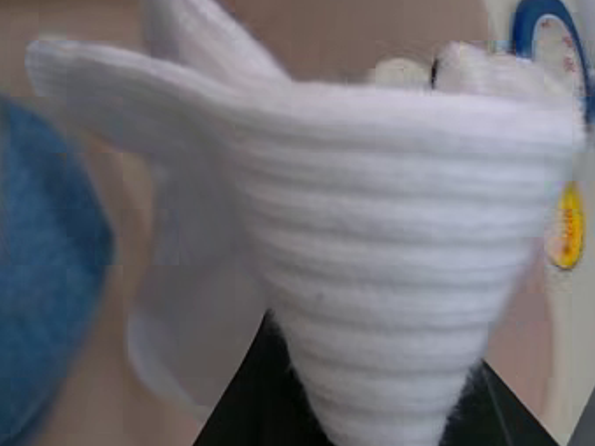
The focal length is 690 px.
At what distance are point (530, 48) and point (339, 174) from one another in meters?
0.485

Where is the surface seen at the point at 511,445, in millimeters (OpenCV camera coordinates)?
(20, 20, 62)

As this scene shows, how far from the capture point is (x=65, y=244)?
5.32 inches

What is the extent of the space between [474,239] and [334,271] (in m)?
0.012

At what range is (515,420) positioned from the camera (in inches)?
2.58

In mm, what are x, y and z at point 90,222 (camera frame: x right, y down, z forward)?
(-43, 0, 141)

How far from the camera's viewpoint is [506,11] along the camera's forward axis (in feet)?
1.614

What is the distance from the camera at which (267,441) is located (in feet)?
0.198

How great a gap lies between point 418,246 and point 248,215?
0.048ft

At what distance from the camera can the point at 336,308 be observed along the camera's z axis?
57mm

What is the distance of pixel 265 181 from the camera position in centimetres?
5.6

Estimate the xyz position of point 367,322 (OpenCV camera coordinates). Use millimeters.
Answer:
(6, 8, 56)

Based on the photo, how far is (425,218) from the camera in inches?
2.12

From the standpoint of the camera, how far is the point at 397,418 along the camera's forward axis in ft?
0.189

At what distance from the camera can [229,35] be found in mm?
72

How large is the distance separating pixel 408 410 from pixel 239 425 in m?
0.016
